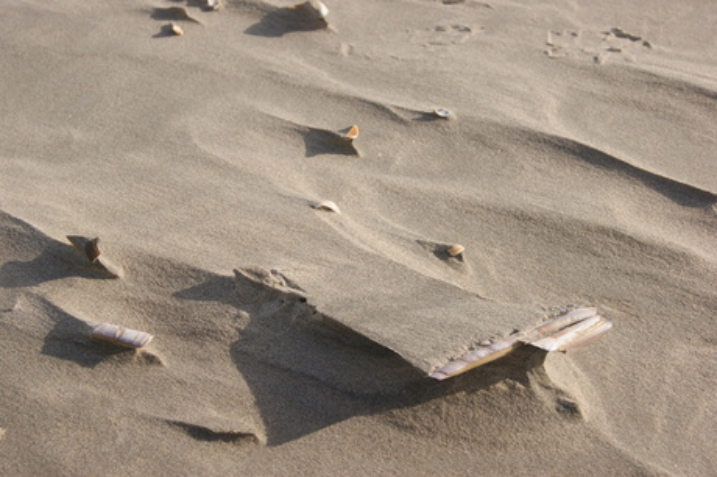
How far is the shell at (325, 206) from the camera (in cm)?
114.6
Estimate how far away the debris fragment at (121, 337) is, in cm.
97.1
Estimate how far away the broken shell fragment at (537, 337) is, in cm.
94.7
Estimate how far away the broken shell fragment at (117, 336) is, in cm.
97.1
